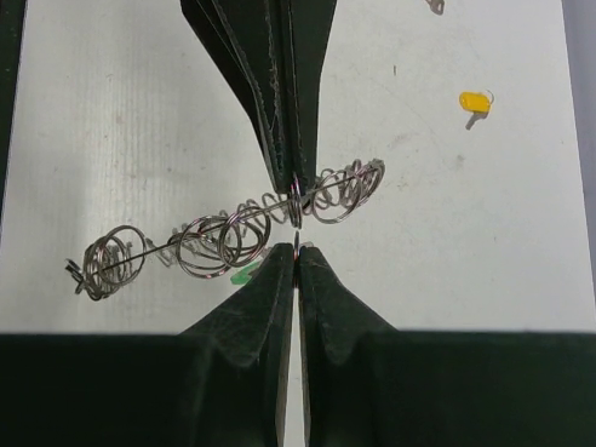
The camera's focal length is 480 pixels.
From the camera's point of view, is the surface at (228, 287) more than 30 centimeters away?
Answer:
yep
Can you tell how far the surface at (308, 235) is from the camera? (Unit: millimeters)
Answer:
424
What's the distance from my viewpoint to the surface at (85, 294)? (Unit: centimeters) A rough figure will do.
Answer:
33
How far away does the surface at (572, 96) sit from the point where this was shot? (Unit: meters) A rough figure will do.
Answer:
0.69
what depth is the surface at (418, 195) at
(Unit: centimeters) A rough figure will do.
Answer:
50
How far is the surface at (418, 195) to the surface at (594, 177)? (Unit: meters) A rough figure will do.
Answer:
0.35
